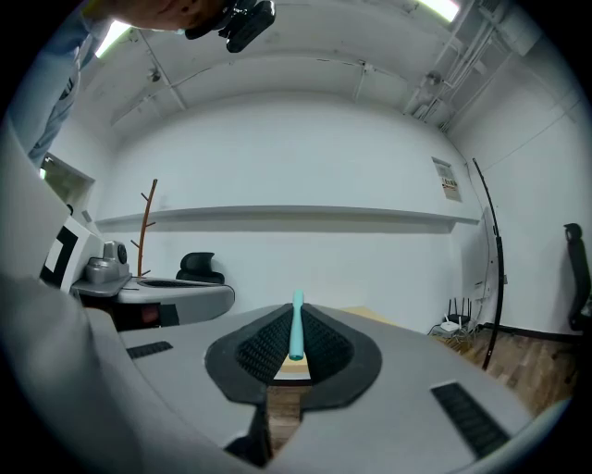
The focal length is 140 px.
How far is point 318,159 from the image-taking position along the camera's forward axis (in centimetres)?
105.0

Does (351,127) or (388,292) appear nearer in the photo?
(388,292)

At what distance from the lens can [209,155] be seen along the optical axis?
103.9 centimetres

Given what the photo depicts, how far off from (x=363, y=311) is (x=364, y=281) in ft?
0.78

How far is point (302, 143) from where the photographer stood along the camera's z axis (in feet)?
3.54

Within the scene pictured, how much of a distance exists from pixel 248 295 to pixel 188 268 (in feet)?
1.72

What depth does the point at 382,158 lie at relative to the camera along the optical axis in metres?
1.09

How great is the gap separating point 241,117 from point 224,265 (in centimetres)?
147.1

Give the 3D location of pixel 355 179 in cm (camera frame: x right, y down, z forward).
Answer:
(46.7, -44.5, 102.5)

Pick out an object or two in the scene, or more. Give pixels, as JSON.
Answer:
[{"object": "straw", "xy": [297, 327]}]

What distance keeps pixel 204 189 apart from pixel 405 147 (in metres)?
2.01

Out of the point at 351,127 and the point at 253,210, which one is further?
the point at 351,127

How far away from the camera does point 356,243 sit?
108.2 cm

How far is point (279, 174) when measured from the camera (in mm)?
1009

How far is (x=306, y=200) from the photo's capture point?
0.97 metres

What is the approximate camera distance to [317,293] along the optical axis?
1001 millimetres

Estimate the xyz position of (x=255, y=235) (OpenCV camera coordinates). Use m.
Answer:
(-0.325, 0.007, 1.070)
